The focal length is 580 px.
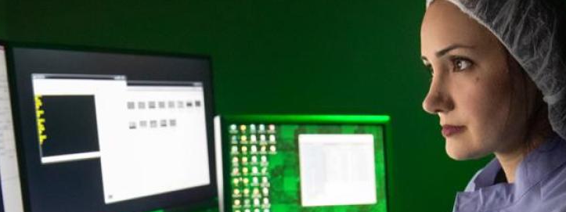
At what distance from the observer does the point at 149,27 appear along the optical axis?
1.64 m

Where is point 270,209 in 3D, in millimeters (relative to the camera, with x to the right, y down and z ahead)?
(-32, 242, 1360)

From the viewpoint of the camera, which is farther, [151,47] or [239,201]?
[151,47]

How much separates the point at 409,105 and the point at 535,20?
75 cm

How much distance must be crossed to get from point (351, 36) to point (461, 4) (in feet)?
2.29

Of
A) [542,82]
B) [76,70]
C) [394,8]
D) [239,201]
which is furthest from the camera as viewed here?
[394,8]

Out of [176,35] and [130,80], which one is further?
[176,35]

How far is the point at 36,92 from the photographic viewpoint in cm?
106

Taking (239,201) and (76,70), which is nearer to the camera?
(76,70)

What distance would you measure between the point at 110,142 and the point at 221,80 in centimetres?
53

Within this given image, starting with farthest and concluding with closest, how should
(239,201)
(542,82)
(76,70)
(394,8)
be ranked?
(394,8), (239,201), (76,70), (542,82)

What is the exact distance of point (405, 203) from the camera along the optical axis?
165 centimetres

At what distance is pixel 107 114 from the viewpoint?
1.18 meters

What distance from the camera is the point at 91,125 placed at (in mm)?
1145

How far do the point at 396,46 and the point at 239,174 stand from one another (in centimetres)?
58

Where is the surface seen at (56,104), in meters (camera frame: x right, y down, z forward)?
(-0.45, 0.00, 1.09)

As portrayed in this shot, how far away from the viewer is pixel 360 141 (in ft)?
4.73

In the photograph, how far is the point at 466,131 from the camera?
98 centimetres

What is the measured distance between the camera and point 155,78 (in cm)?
129

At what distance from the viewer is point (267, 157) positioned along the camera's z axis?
1360mm

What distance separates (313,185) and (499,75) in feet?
1.87

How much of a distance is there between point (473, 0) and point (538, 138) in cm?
26

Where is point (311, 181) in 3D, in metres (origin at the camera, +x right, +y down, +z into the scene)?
(0.06, 0.18, 1.39)
